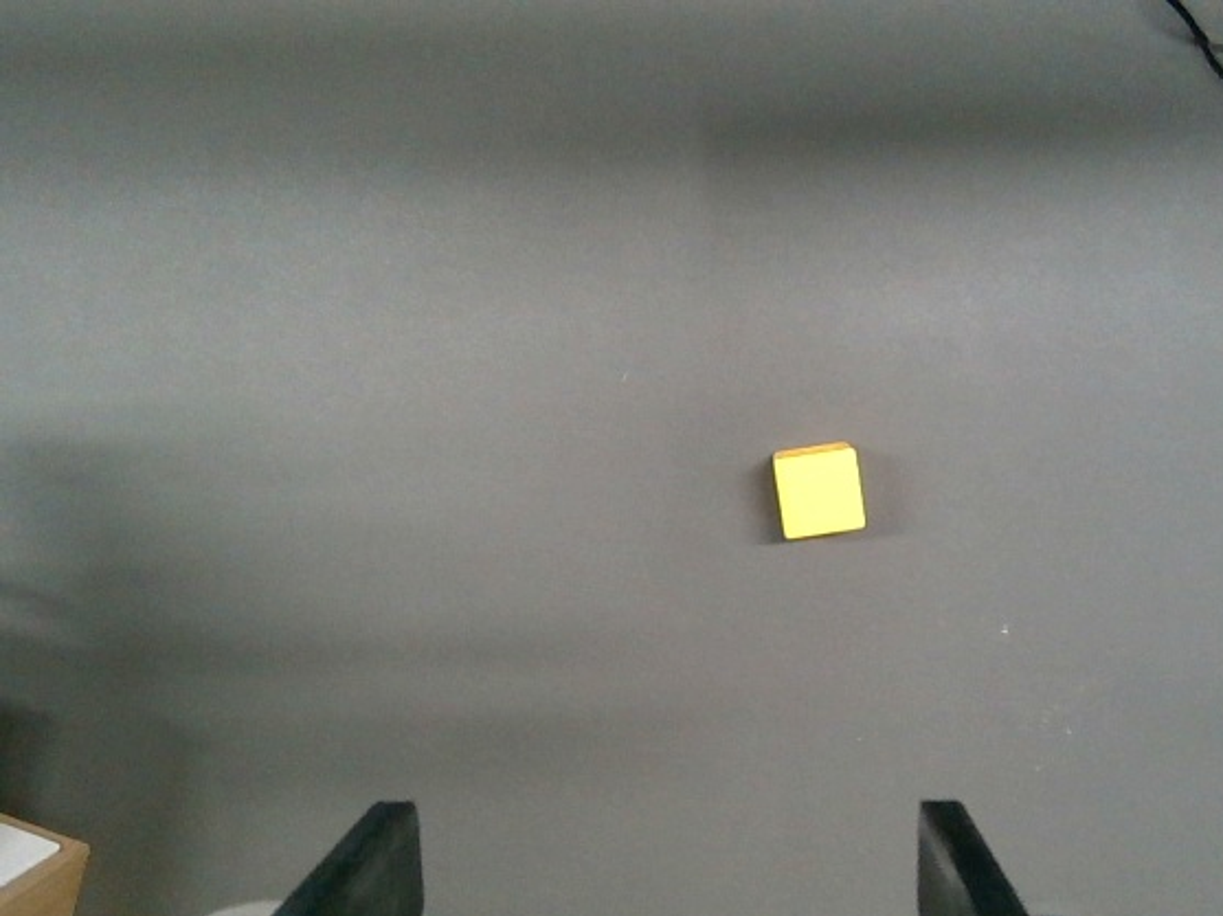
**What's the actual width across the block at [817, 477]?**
I'd estimate 5.1 centimeters.

